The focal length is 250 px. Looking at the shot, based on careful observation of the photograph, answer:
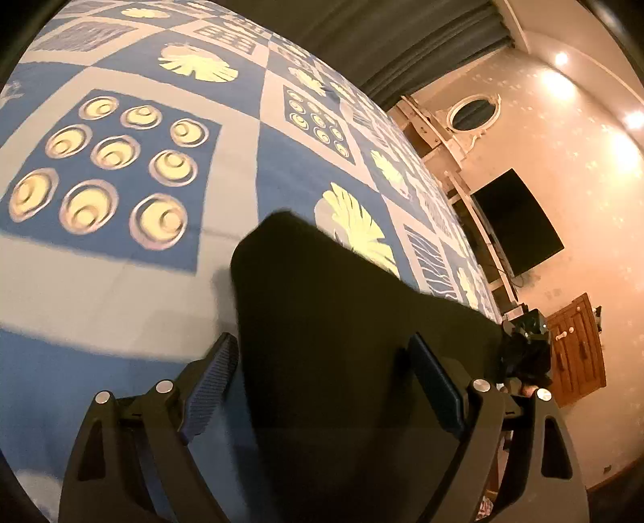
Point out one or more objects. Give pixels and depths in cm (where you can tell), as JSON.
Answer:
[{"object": "black TV", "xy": [519, 221], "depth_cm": 162.1}, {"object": "wooden cabinet", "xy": [580, 346]}, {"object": "black pants", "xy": [342, 306]}]

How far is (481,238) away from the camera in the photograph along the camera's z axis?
1.874 m

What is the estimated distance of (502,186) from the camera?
179.6 cm

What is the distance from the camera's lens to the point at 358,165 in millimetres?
418

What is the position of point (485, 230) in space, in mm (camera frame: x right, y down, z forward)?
(1457, -361, 1871)

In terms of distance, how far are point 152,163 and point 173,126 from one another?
0.190 feet

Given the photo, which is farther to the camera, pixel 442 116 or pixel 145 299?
pixel 442 116

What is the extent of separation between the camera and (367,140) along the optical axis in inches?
22.47

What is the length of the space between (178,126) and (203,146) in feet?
0.114

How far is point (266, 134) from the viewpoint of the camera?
0.259 meters

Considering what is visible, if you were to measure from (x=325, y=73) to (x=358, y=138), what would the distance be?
2.217 feet

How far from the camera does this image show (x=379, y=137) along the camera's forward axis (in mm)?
713

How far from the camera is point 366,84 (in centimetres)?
244.2

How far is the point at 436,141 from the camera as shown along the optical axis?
2.172 metres

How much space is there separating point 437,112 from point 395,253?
3.518m

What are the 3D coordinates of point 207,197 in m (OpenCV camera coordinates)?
(-0.084, -0.053, 0.162)

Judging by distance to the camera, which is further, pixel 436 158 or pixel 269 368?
pixel 436 158

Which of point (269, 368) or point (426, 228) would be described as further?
point (426, 228)
